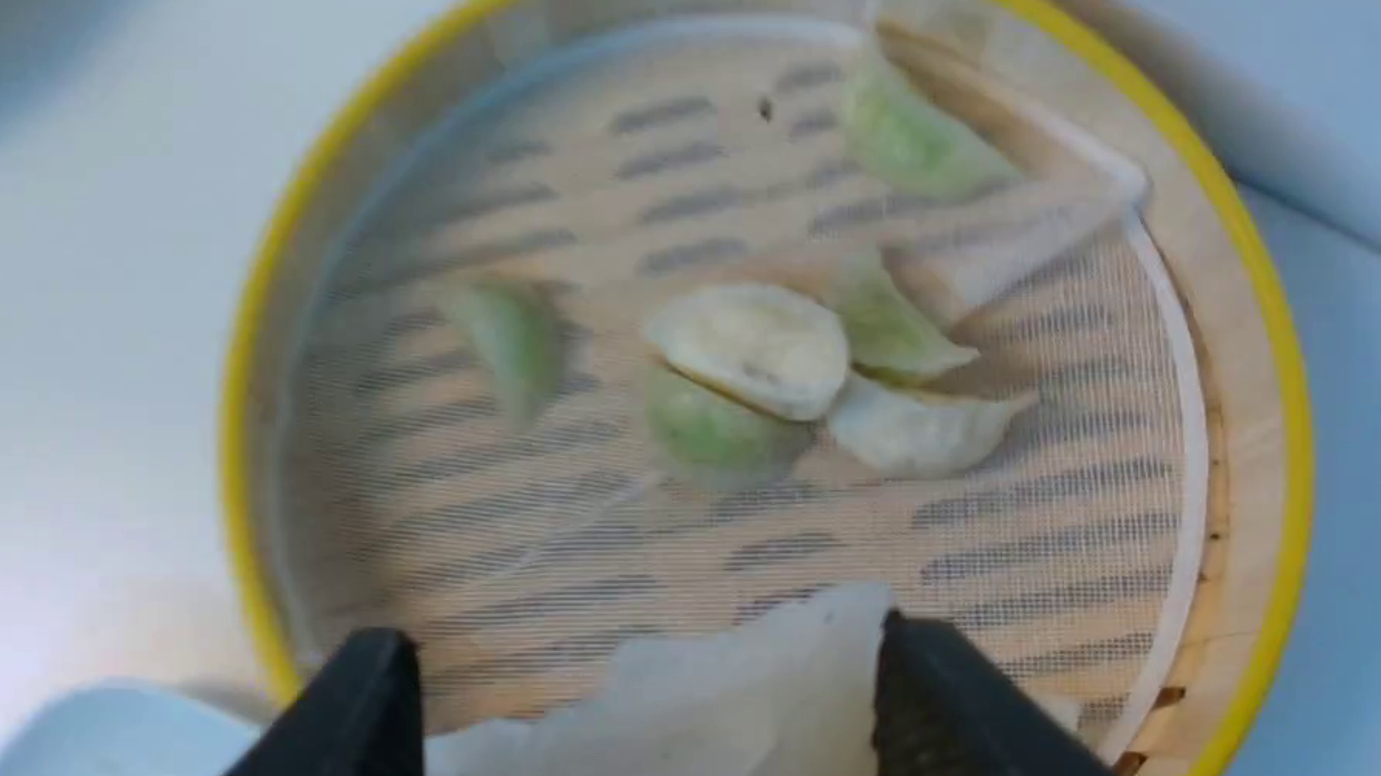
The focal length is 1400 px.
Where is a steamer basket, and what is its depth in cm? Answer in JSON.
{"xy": [586, 146], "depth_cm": 38.7}
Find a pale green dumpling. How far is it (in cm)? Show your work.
Pixel: (916, 146)
Edges: (848, 90), (975, 196)
Size in pixels = √((975 − 848)² + (196 − 90)²) = 165 px
True size ≈ 4.3 cm
Distance = focal length × true size ÷ size in pixels = 1400 × 4.3 ÷ 165 = 36.5 cm
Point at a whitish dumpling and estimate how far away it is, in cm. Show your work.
Pixel: (744, 336)
Edges: (668, 301), (843, 380)
Size in pixels = √((843 − 668)² + (380 − 301)²) = 192 px
True size ≈ 5.0 cm
Distance = focal length × true size ÷ size in pixels = 1400 × 5.0 ÷ 192 = 36.5 cm
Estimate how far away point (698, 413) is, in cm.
35.6
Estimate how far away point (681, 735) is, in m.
0.111
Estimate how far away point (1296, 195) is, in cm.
39.1
